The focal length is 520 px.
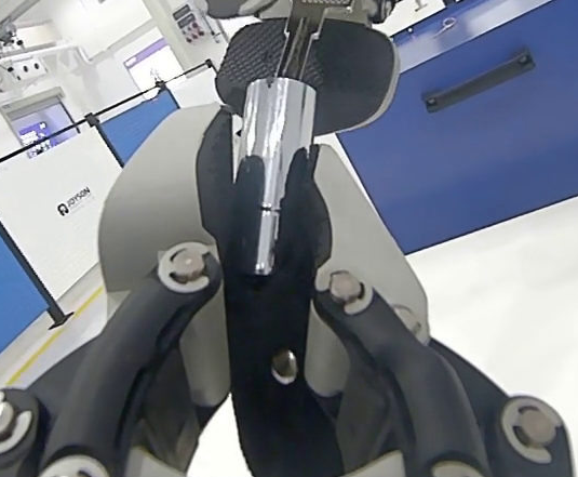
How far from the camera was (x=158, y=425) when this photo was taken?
82mm

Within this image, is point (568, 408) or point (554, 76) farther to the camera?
point (554, 76)

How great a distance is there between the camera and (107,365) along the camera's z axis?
7.8cm

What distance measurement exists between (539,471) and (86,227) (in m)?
4.379

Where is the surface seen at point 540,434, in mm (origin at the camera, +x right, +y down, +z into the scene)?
(35, 27, 76)

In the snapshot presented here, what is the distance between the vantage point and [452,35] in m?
0.814

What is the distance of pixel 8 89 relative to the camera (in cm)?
611.6

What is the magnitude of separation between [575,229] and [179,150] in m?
0.571

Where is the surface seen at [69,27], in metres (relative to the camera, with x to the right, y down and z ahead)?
(-2.895, -2.745, 6.359)

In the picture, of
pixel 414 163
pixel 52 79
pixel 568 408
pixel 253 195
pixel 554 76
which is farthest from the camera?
pixel 52 79

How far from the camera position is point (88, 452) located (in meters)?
0.069

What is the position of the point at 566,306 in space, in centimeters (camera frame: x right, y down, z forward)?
(24.9, 6.0, 48.4)

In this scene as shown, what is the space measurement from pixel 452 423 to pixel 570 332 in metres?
0.442

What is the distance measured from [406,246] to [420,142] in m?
0.161

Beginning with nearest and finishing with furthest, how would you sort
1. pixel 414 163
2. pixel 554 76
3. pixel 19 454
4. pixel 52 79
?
pixel 19 454 < pixel 554 76 < pixel 414 163 < pixel 52 79

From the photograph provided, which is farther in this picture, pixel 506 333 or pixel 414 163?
pixel 414 163

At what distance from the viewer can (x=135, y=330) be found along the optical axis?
0.270 ft

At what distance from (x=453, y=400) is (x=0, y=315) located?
3893 millimetres

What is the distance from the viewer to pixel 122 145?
183.55 inches

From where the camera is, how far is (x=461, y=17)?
3.351 ft

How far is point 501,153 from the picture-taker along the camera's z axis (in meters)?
0.690

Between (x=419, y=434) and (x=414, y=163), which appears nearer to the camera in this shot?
(x=419, y=434)

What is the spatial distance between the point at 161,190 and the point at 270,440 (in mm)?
55
